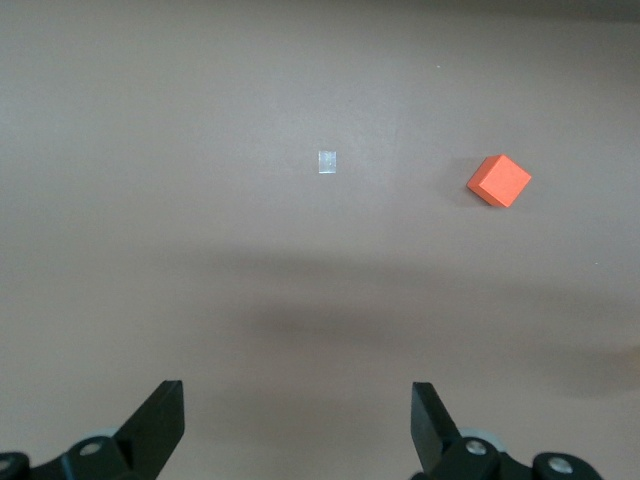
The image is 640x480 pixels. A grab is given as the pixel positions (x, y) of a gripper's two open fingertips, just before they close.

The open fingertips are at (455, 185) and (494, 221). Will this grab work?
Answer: No

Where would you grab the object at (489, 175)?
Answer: [[477, 153], [510, 209]]

